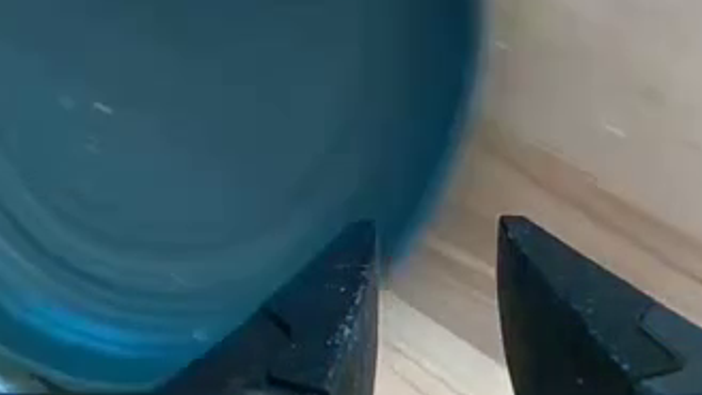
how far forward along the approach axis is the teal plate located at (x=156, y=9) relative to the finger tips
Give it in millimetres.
About 102 millimetres

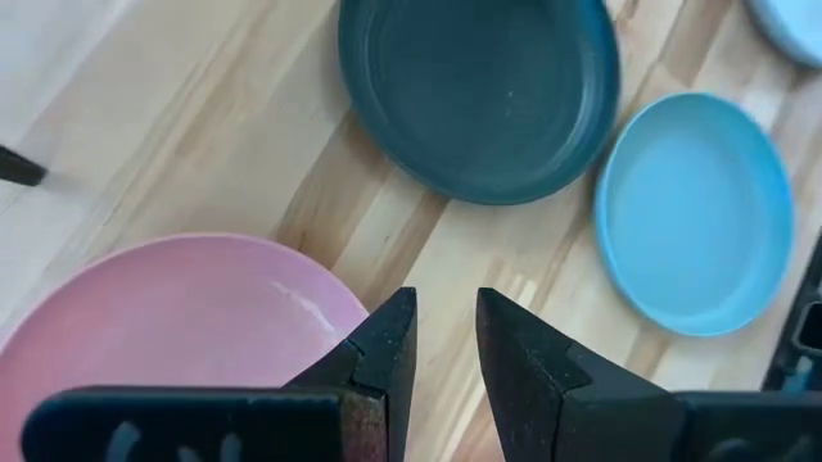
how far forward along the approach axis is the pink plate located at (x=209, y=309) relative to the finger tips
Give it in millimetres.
About 116 millimetres

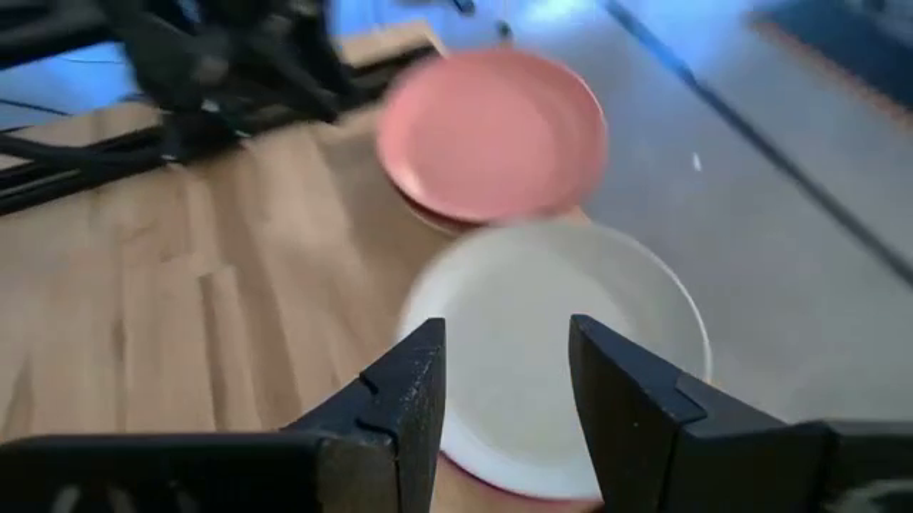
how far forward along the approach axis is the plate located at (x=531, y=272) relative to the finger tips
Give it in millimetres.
About 232 millimetres

